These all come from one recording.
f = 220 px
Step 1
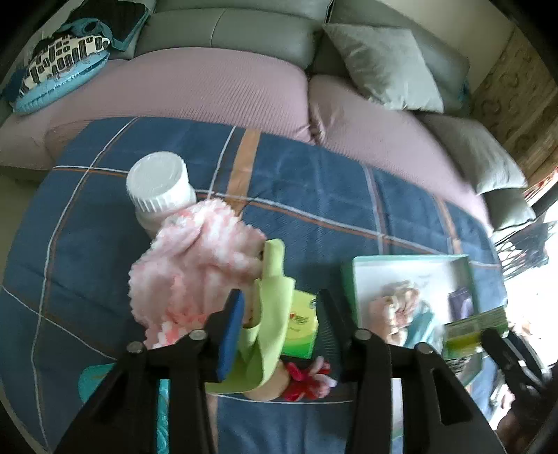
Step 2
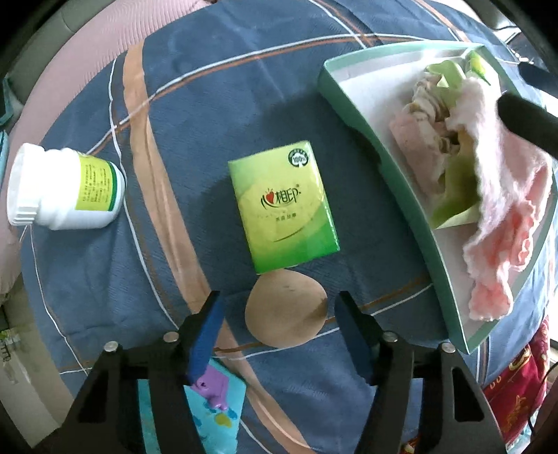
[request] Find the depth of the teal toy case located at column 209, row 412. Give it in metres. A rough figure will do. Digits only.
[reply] 0.09
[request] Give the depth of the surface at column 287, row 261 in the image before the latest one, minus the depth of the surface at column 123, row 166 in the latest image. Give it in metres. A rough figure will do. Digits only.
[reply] 0.10
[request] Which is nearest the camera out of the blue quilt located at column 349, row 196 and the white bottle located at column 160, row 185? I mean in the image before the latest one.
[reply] white bottle
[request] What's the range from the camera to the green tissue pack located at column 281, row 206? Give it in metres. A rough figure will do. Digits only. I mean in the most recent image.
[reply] 0.11
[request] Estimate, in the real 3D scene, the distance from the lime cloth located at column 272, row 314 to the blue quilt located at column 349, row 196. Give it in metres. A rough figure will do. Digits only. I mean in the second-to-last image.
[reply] 0.22
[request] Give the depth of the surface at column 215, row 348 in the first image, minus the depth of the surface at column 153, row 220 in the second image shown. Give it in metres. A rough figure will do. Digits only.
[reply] -0.06
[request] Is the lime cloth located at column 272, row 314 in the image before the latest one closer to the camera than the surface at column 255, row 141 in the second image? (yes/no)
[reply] no
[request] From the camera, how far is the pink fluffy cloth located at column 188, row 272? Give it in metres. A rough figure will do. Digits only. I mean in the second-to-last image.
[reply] 0.19
